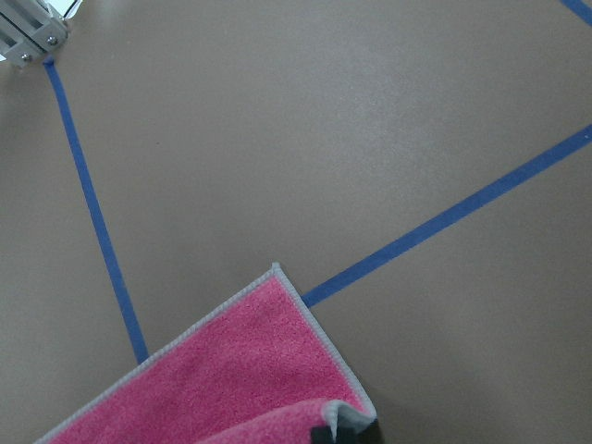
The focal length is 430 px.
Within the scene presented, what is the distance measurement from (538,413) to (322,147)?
218 mm

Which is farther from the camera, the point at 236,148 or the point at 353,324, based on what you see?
the point at 236,148

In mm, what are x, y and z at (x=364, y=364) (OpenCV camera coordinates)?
(43, 90, 265)

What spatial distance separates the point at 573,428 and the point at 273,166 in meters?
0.25

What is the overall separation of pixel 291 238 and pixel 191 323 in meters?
0.09

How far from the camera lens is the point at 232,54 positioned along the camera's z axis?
0.38 meters

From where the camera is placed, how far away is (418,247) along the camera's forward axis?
0.918 feet

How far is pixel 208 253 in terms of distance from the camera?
321 millimetres

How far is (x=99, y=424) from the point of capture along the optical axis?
0.29 m

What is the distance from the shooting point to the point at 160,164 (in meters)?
0.36

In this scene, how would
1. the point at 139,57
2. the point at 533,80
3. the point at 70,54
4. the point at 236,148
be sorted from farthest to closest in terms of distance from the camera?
the point at 70,54
the point at 139,57
the point at 236,148
the point at 533,80

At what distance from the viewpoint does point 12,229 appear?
0.39 metres

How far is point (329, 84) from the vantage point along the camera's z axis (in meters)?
0.34

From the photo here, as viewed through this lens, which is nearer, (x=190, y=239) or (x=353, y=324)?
(x=353, y=324)

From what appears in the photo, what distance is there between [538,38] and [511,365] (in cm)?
22.9

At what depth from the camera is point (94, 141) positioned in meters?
0.39

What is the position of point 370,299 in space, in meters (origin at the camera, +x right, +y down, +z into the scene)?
(0.048, 0.051, 0.277)

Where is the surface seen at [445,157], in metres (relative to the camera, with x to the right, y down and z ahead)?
(0.103, -0.043, 0.295)

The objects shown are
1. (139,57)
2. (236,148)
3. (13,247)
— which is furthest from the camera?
(139,57)

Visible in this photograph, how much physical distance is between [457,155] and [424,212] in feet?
0.15

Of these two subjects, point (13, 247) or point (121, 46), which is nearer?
point (13, 247)

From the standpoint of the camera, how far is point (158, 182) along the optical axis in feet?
1.17

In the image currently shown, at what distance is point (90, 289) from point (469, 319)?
0.922ft
